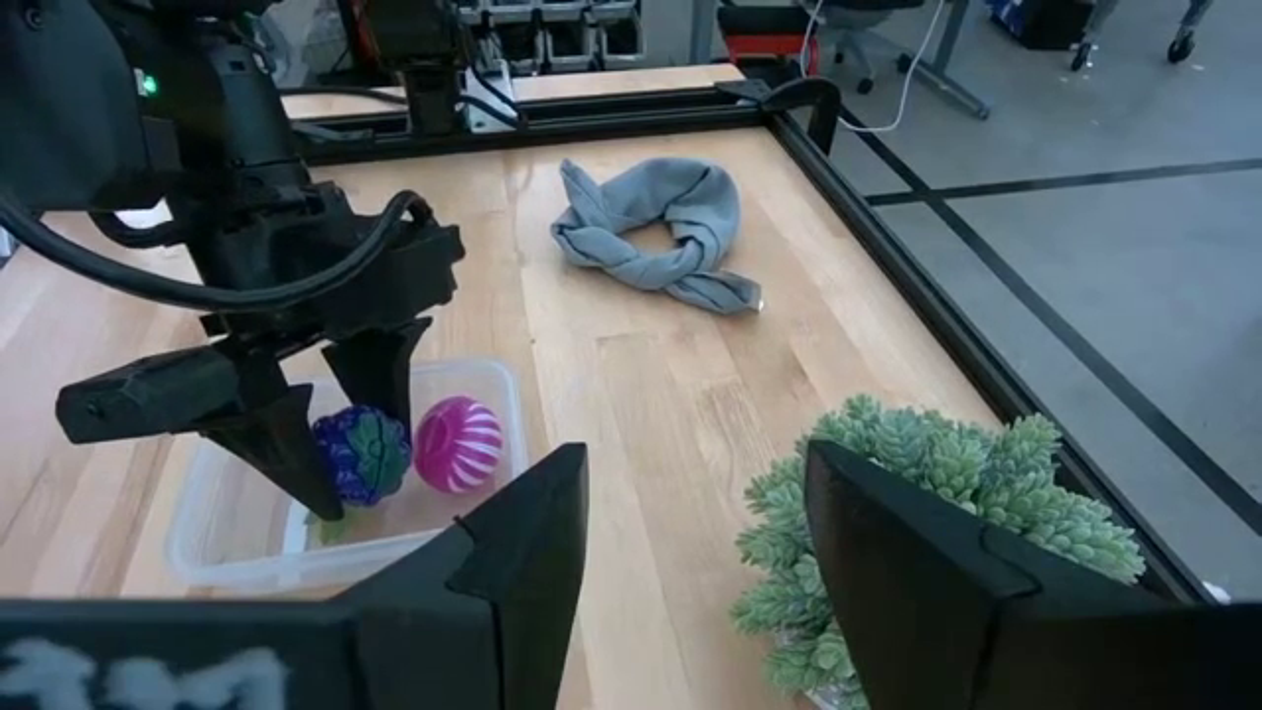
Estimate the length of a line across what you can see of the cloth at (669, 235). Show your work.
Real size ≈ 15.1 cm
Edges: (553, 235), (734, 235)
Size in the image = 734 - 553 = 181 px
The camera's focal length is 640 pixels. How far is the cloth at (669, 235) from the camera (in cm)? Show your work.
Depth = focal length * real size / size in the image = 640 * 15.1 / 181 = 53.4 cm
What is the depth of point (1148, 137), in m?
2.61
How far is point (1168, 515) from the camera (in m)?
1.35
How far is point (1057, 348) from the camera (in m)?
1.71
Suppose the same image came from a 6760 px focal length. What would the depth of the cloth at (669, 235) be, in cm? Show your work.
Depth = focal length * real size / size in the image = 6760 * 15.1 / 181 = 564.0 cm
